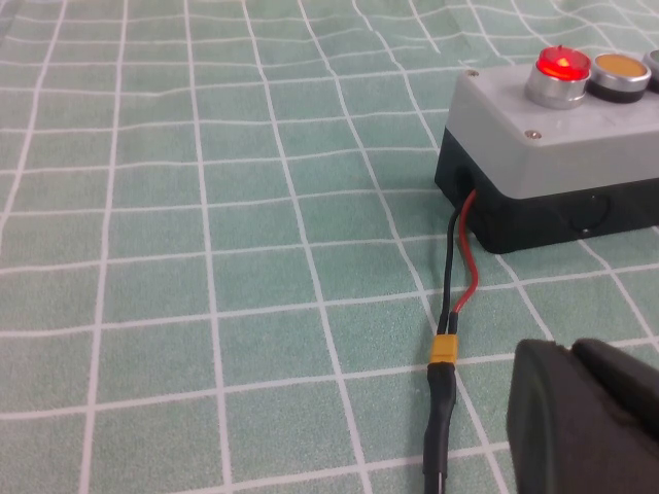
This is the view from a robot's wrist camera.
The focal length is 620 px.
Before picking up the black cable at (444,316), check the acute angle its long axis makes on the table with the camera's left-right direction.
Approx. 77 degrees.
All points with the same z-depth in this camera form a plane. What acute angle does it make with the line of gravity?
Approx. 43 degrees.
